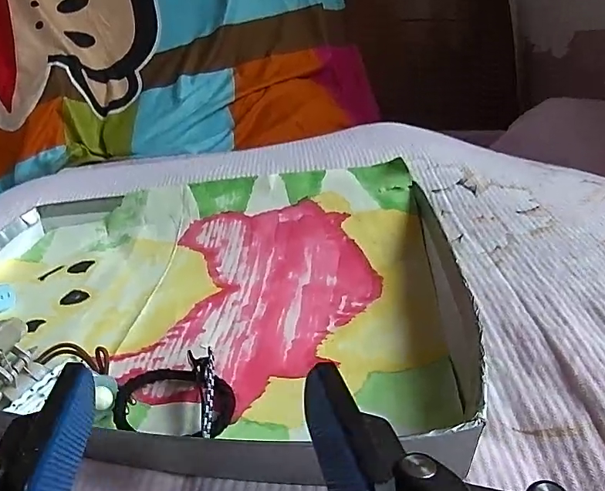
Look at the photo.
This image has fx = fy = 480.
Depth to pixel (414, 150), please. A rough figure will do. Tell me briefly.
Pixel (414, 150) is at a depth of 442mm.
How far away from the viewer does pixel (214, 237) sit? A rough figure will do. Tell me briefly.
The range from the camera to pixel (214, 237) is 355mm.
How much farther off is pixel (106, 25) than pixel (316, 351)? A rough figure will do. Tell me briefly.
From the viewpoint, pixel (106, 25) is farther than pixel (316, 351) by approximately 1029mm.
does pixel (447, 247) sit further than 600mm away from the lens
Answer yes or no.
no
How far does the camera sit from pixel (461, 50)? A rough figure will do. Tell me briefly.
The z-distance from the camera to pixel (461, 50) is 1470mm.
Estimate the camera's range to pixel (66, 256). A rough figure will do. Tell me briefly.
The camera sees pixel (66, 256) at a depth of 363mm.
Using depth, how far is pixel (316, 351) from pixel (461, 50)? A rough figure will do. Tell me briefly.
Measured point to point, pixel (316, 351) and pixel (461, 50) are 1524mm apart.
Measure the straight-line distance from pixel (447, 247) to pixel (66, 256). A rough figure will do. Tell me briefly.
Measured in 3D, the distance from pixel (447, 247) to pixel (66, 256) is 297mm.
